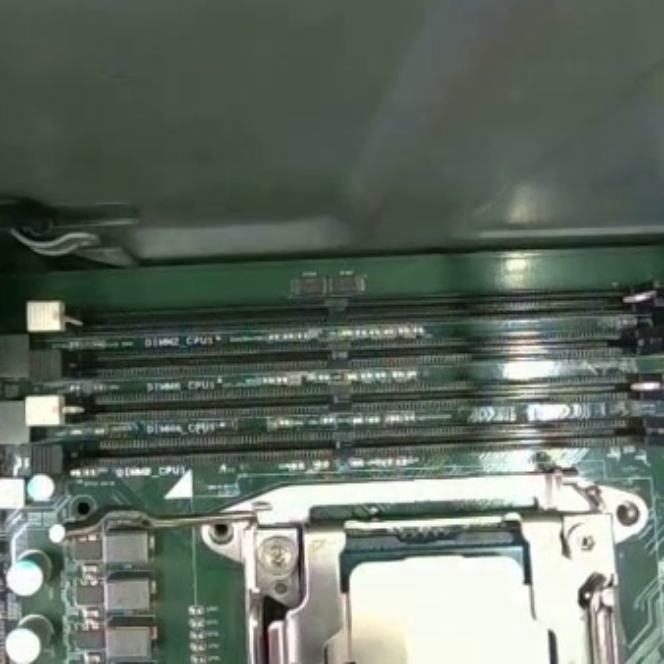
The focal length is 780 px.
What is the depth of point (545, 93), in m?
0.097
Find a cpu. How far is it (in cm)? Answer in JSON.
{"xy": [450, 649], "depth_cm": 17.0}
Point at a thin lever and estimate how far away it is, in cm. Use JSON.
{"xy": [169, 521], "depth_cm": 18.1}
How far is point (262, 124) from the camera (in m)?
0.106
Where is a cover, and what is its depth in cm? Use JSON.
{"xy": [277, 580], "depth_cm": 17.4}
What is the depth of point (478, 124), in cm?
10.8
